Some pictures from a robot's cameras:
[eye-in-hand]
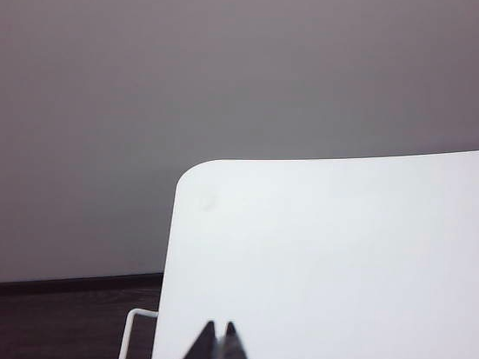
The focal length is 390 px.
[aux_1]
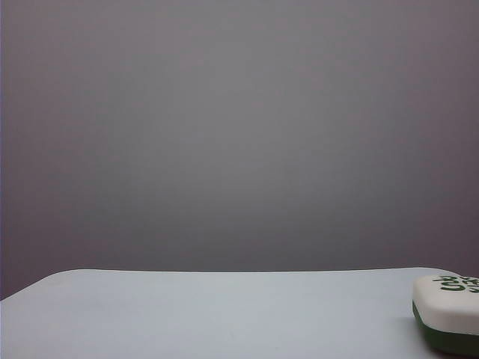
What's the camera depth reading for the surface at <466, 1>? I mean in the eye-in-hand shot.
67.8 cm, roughly.
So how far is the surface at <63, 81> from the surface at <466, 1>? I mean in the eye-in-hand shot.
The distance is about 75.3 cm.
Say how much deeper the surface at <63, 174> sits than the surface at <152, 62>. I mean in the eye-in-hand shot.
About 17.5 cm.
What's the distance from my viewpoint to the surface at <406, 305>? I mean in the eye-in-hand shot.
Around 31.5 cm.
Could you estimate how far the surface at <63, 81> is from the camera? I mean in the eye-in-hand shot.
78.0 cm.
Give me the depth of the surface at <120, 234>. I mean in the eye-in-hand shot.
The camera is 105.9 cm from the surface at <120, 234>.
